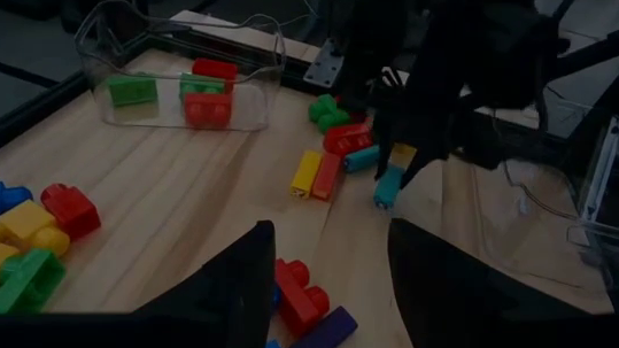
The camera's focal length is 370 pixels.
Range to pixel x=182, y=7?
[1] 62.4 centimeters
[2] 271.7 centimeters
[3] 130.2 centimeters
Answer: [2] 271.7 centimeters
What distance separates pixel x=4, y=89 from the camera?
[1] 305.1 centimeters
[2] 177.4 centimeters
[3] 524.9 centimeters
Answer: [2] 177.4 centimeters
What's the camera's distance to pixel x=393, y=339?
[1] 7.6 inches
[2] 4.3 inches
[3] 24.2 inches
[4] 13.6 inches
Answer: [4] 13.6 inches
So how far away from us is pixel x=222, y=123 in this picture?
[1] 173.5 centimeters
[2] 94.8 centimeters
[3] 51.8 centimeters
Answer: [3] 51.8 centimeters
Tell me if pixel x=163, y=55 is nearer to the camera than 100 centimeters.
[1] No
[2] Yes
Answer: [2] Yes
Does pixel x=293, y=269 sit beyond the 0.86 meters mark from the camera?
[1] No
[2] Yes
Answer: [1] No
